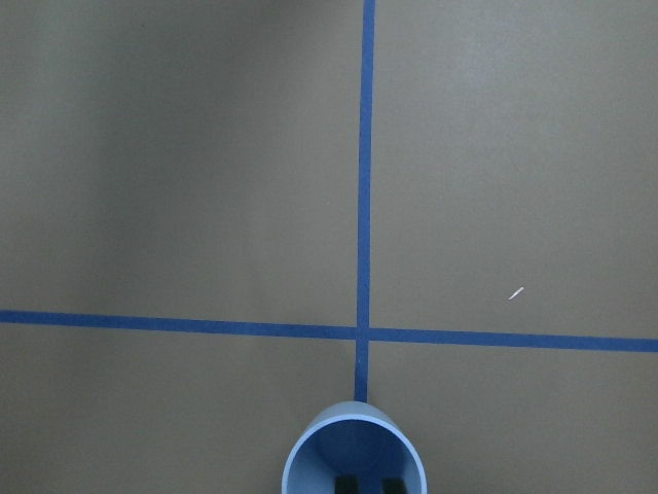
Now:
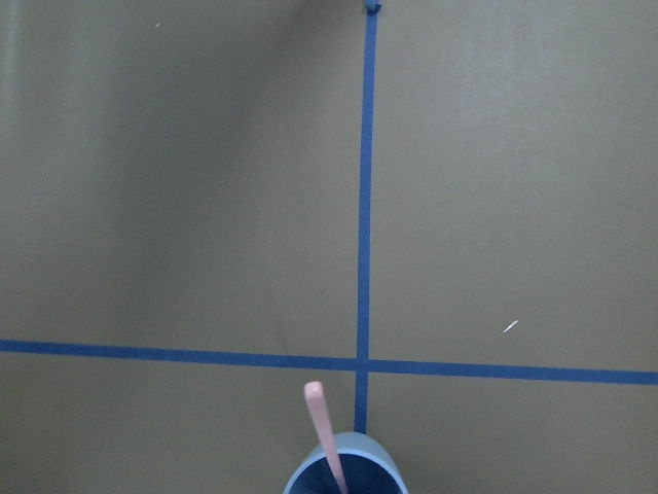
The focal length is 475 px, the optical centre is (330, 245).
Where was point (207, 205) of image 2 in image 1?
[196, 166]
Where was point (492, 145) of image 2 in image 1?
[498, 106]
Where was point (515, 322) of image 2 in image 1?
[521, 289]
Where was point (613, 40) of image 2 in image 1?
[620, 0]
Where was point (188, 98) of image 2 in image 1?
[176, 52]
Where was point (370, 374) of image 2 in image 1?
[371, 342]
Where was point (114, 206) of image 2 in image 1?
[96, 167]
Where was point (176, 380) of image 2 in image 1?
[164, 351]
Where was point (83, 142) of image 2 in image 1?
[61, 98]
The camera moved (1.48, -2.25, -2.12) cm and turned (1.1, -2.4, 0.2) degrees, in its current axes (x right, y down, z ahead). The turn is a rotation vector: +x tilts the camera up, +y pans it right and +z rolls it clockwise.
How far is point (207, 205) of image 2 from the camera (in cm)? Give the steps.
In image 1: (196, 166)
Lens distortion: small
With the camera's turn undone = (196, 166) rotated by (-1.1, 2.4, -0.2) degrees = (217, 177)
Parallax in y = 177 − 205 = -28 px
Pixels from centre = 177 − 245 = -68 px
Depth = (focal length × move down − pixels from centre × move ahead) ÷ parallax = (475 × (-2.25) − (-68) × (-2.12)) ÷ (-28) = (-1068.75 − 144.16) ÷ (-28) = -1212.91 ÷ (-28) = 43.3 cm
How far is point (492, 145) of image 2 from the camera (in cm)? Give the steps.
In image 1: (498, 106)
Lens distortion: small
With the camera's turn undone = (498, 106) rotated by (-1.1, 2.4, -0.2) degrees = (519, 113)
Parallax in y = 113 − 145 = -32 px
Pixels from centre = 113 − 245 = -132 px
Depth = (focal length × move down − pixels from centre × move ahead) ÷ parallax = (475 × (-2.25) − (-132) × (-2.12)) ÷ (-32) = (-1068.75 − 279.84) ÷ (-32) = -1348.59 ÷ (-32) = 42.1 cm
